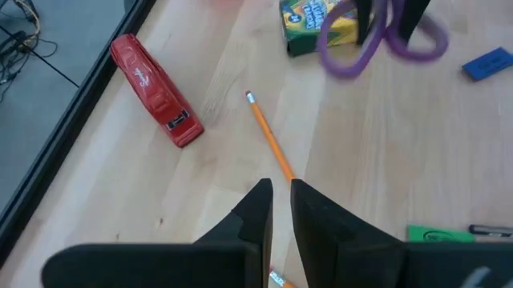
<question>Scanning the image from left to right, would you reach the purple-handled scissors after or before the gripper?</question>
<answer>After</answer>
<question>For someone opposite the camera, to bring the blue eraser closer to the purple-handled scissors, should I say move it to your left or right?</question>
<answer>Right</answer>
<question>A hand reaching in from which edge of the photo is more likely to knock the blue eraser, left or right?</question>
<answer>Right</answer>
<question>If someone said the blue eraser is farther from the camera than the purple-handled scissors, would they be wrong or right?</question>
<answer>Right</answer>
